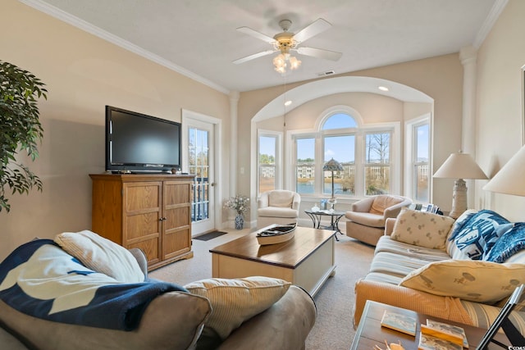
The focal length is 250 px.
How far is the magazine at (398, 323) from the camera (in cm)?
103.8
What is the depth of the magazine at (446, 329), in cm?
98.3
